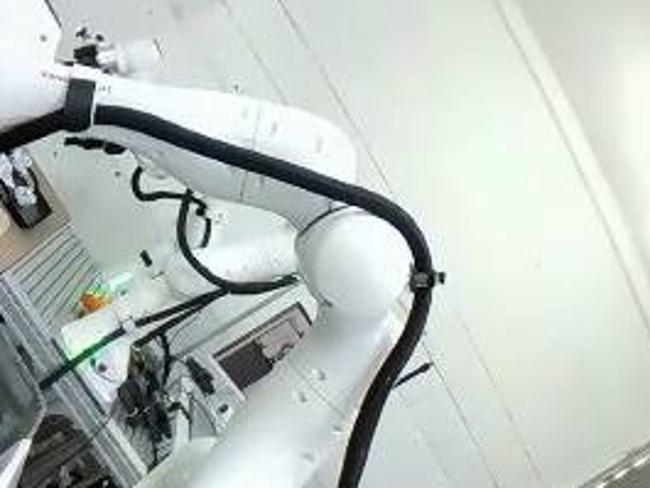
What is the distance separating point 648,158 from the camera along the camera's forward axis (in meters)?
3.21

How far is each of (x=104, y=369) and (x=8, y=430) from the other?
1143mm

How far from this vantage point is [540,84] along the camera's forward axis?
365.4cm

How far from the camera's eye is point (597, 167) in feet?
11.99

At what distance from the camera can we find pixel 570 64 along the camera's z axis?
3400mm

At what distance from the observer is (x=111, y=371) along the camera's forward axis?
2089mm

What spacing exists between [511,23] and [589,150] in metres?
0.61

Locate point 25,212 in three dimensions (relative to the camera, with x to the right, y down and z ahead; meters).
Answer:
(-0.840, -0.102, 2.423)

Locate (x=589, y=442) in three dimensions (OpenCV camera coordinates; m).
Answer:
(1.252, 0.877, 3.950)

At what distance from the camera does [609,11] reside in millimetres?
2919

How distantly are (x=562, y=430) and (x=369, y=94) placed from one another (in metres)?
1.72

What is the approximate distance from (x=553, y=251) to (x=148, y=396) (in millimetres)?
2034

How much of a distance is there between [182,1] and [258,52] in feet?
1.20

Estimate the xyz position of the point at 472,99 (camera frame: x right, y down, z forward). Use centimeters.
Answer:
(61.7, -60.0, 363.3)

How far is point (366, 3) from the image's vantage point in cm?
353.8

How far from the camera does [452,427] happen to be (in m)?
3.83

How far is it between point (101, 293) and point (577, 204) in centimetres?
217.4

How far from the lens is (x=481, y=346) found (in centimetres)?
379.6
